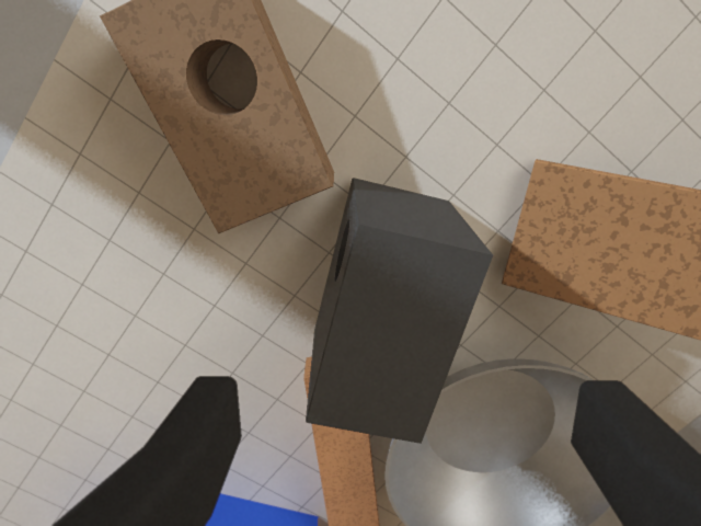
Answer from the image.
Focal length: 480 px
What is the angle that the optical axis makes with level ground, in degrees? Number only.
68
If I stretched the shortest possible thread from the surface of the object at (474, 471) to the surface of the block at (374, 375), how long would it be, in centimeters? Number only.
0.7
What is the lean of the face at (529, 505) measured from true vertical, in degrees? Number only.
38
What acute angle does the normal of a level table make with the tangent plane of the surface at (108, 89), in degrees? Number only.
90
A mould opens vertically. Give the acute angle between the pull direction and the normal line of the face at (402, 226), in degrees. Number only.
90
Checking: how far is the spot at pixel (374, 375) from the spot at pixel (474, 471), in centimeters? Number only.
13.4
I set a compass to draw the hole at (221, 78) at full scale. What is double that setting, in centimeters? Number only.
2.3
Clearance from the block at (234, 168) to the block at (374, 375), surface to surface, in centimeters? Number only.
0.8
